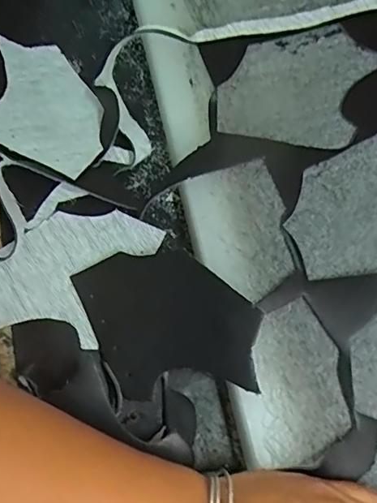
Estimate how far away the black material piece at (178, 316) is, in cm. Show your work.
Endpoints: (87, 316), (261, 316)
Actual span ≈ 12.0 cm
Span in pixels = 261 - 87 = 174 px
Focal length ≈ 490 px
Distance = focal length × actual span / span in pixels = 490 × 12.0 / 174 = 33.8 cm
